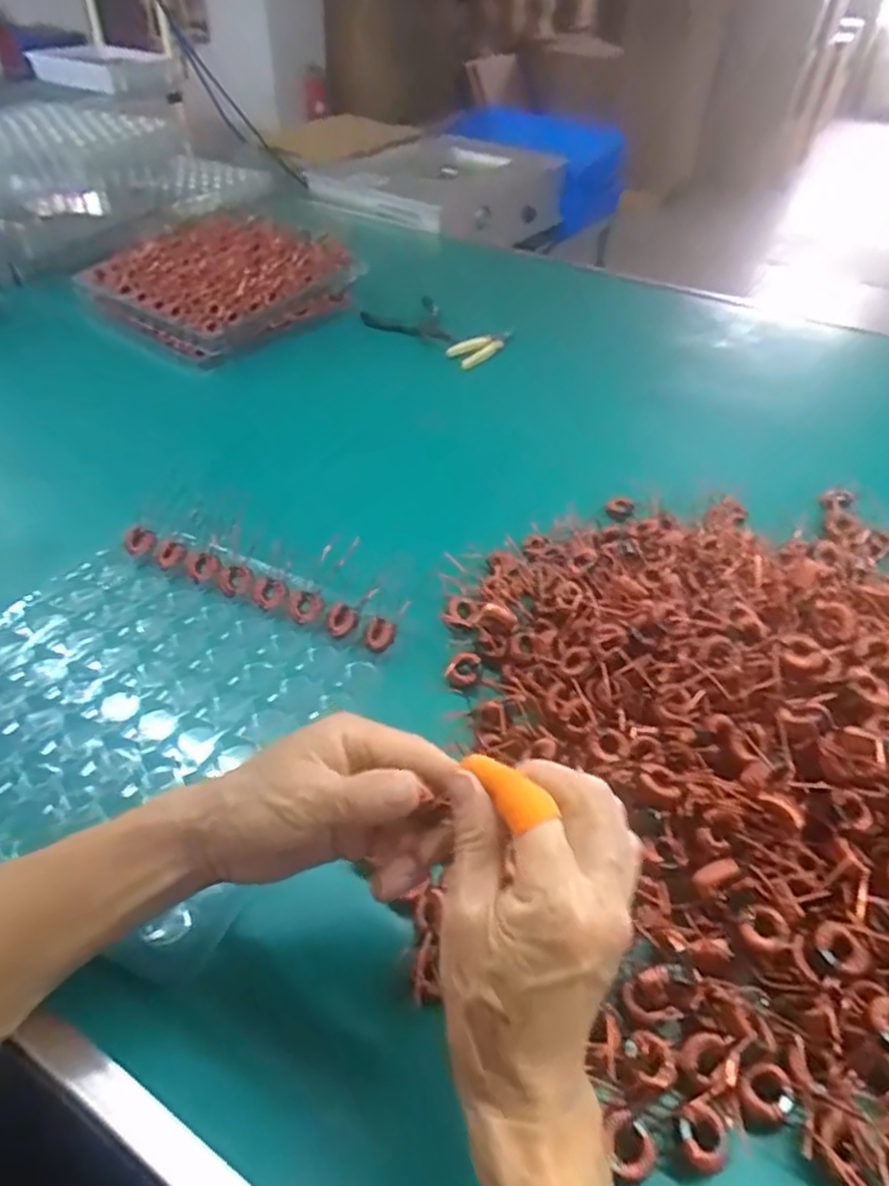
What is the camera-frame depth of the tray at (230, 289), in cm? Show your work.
Edges: (122, 324), (334, 240)
True size across the line of sight ~ 31.4 cm
Size in the image = sqrt((334 - 122)**2 + (324 - 240)**2) = 228 px
Focal length ~ 700 px
Depth = focal length * true size / size in the image = 700 * 31.4 / 228 = 96.4 cm
